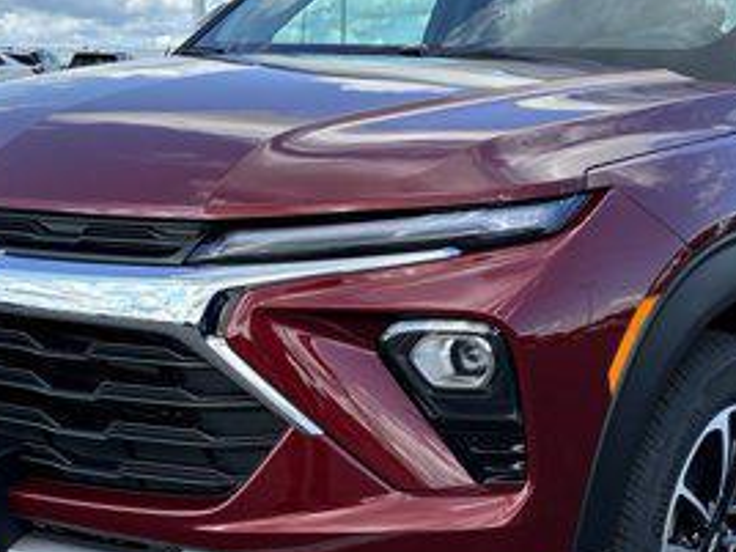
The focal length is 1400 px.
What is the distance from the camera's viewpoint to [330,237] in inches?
85.0

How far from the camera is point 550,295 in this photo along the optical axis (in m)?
2.16

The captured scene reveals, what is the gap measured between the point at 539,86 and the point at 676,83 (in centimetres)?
31

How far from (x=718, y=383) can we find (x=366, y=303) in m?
0.82

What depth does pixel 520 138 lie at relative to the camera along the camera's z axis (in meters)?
2.28

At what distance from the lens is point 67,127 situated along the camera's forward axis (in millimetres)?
2505

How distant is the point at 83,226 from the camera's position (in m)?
2.26

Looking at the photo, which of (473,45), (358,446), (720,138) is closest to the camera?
(358,446)

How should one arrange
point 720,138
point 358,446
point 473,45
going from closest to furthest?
point 358,446
point 720,138
point 473,45

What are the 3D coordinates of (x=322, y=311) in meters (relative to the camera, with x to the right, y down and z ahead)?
(-0.07, 0.05, 2.12)

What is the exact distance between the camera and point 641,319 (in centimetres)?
230

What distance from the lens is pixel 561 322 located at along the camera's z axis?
2.17 m

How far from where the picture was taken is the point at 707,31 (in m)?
3.08

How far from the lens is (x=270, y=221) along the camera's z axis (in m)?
2.18

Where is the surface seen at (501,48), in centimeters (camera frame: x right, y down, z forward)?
(31, -53, 328)

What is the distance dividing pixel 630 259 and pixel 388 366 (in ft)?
1.52

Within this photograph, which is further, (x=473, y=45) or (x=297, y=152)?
(x=473, y=45)

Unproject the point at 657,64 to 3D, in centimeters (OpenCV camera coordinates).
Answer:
(62, -45, 301)

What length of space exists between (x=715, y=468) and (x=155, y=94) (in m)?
1.32

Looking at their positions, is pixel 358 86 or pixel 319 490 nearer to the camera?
pixel 319 490

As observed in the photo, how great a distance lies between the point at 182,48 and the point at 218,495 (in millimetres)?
1981

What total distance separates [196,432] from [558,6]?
5.39 ft

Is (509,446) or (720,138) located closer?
(509,446)
